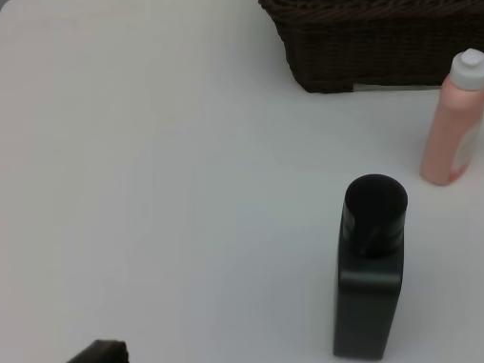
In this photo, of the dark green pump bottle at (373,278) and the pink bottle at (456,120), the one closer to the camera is the dark green pump bottle.
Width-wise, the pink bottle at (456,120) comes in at 3.3 cm.
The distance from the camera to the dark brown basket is 48.9 cm.
